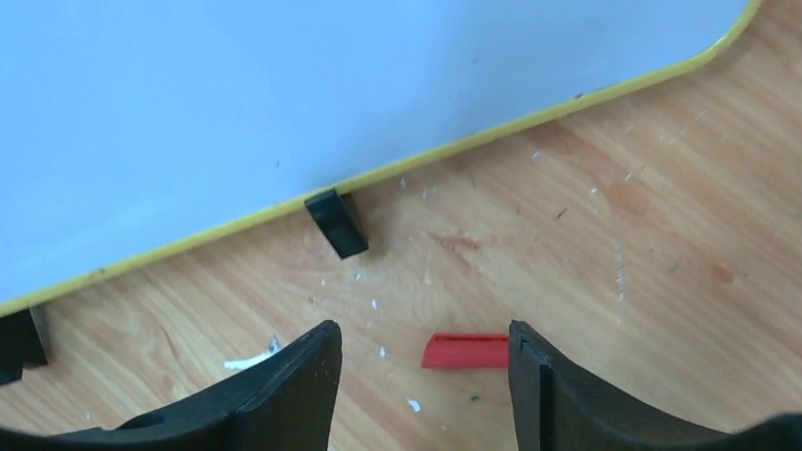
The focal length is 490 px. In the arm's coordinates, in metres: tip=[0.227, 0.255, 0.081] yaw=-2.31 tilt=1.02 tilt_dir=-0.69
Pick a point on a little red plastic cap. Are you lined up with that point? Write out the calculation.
Little red plastic cap: at (464, 350)
Spot straight below the gripper: (440, 337)
Gap right in the image ≈ 0.010 m
Gap up in the image ≈ -0.005 m
Image right, in the arm's axes = (cos(yaw), sin(yaw)) = (cos(-2.31), sin(-2.31)) = (-0.674, -0.739)
Image up, in the arm's axes = (-sin(yaw), cos(yaw)) = (0.739, -0.674)
Move = gap right × image right + gap up × image up = 0.010 × (-0.674, -0.739) + (-0.005) × (0.739, -0.674) = (-0.010, -0.004) m
New position = tip + move = (0.227, 0.255) + (-0.010, -0.004) = (0.217, 0.251) m
Length of the move = √((-0.010)² + (-0.004)²) = 0.011 m
Lined up (within 0.02 m)? 0.011 < 0.02, so yes
